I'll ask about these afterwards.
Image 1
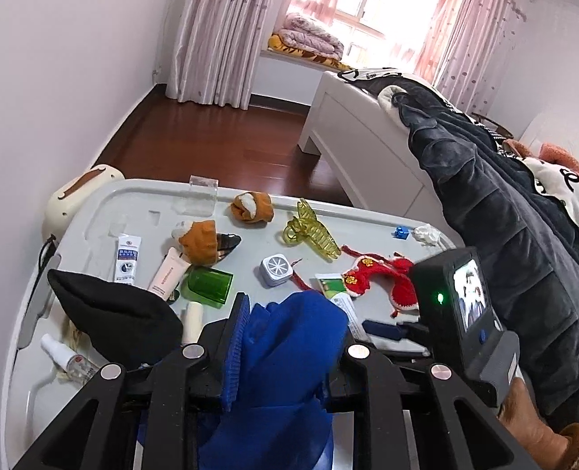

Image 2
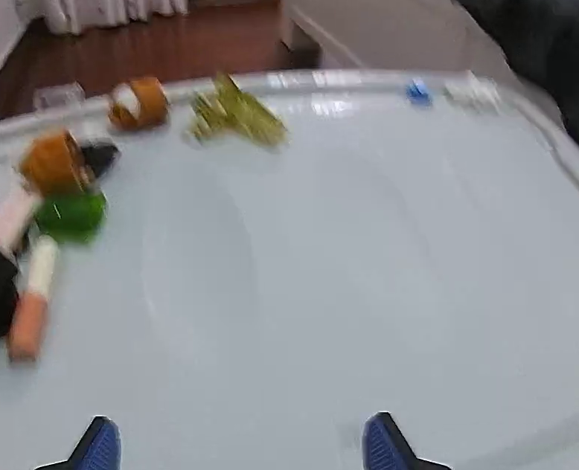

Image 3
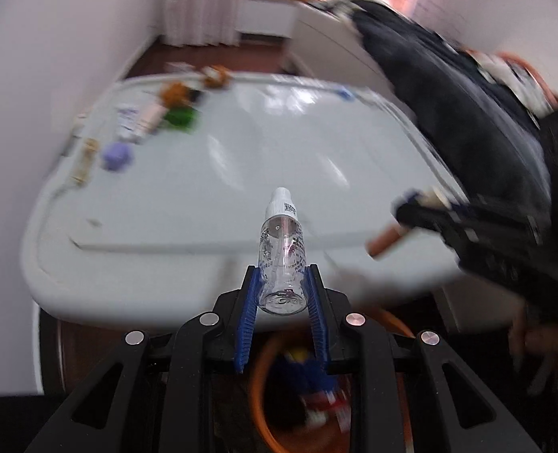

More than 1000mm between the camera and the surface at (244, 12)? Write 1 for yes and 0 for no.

1

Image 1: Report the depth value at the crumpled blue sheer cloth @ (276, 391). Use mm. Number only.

76

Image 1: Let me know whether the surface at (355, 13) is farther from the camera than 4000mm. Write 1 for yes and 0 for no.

0

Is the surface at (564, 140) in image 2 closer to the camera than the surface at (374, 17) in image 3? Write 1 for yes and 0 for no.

1

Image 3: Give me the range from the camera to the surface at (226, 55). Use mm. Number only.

1383

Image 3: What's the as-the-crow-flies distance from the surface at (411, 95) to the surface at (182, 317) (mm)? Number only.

639

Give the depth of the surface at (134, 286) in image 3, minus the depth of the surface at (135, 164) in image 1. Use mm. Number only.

-825

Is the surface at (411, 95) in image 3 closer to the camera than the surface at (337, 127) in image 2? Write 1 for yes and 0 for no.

0

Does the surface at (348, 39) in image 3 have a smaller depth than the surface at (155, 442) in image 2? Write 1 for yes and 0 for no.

0

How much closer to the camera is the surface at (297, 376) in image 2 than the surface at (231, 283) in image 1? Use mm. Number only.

75

